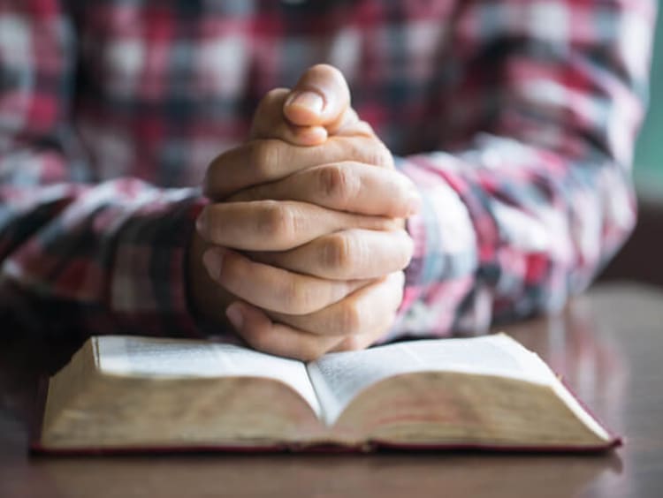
Operator: Along whichever side is longest, how long is the open book seen at (x=311, y=396)?
(1) 7.4 cm
(2) 12.8 cm
(3) 22.0 cm
Robot: 3
